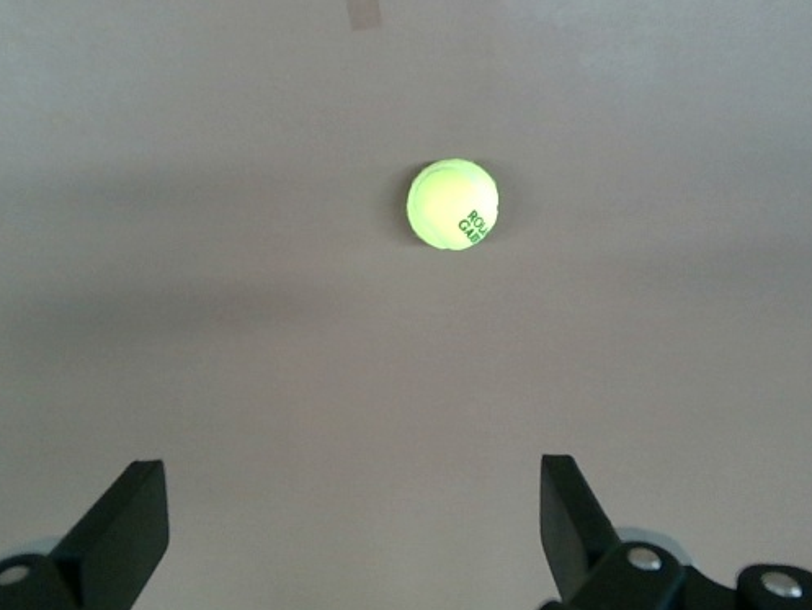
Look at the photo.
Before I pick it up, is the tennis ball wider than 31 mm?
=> Yes.
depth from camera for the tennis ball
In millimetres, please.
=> Depth: 462 mm.
